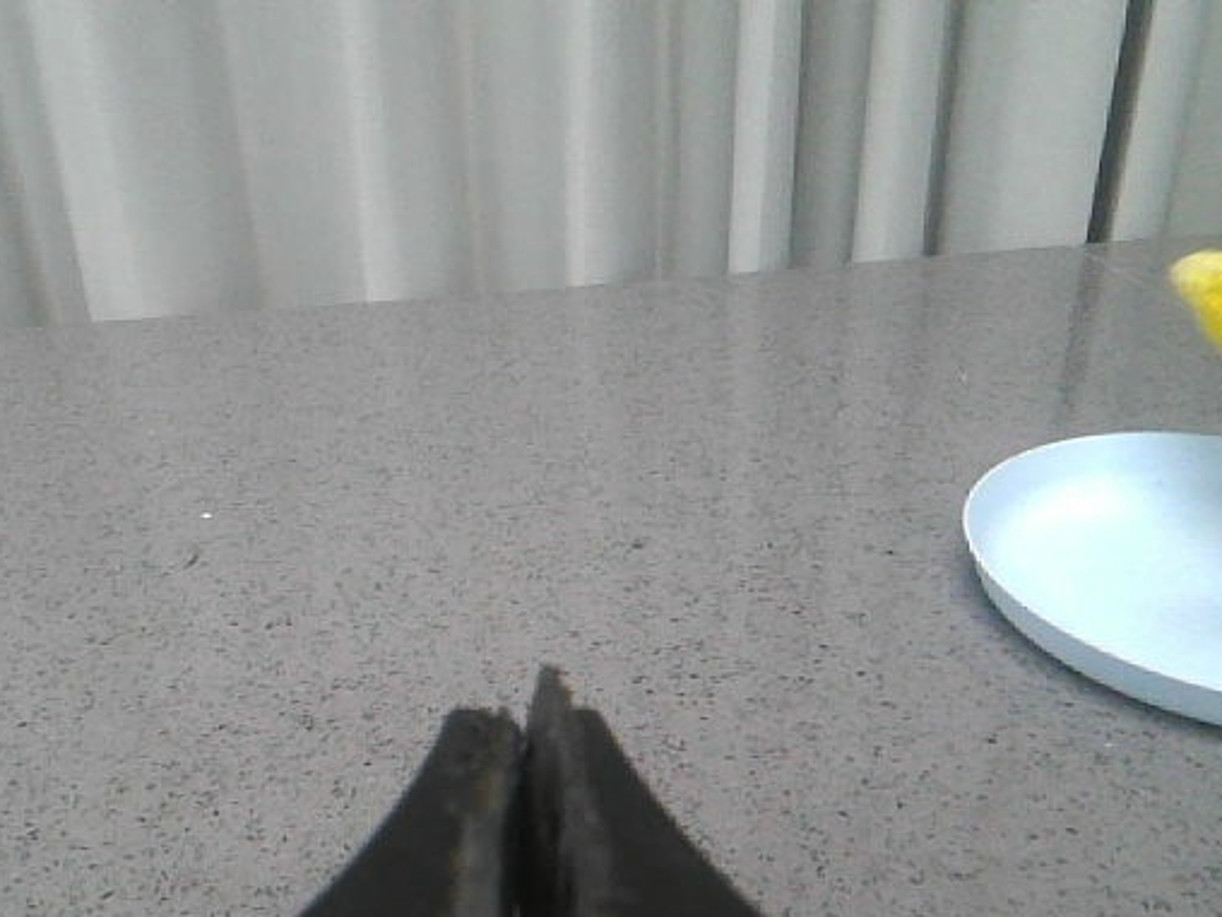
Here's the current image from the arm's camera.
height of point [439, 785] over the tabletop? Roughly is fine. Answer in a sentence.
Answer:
Point [439, 785] is 0.17 m above the tabletop.
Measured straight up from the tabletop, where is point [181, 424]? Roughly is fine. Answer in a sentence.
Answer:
Relative to the tabletop, the height of point [181, 424] is 0.00 m.
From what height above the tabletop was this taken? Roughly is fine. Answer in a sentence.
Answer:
The lens's height over the tabletop is 0.24 m.
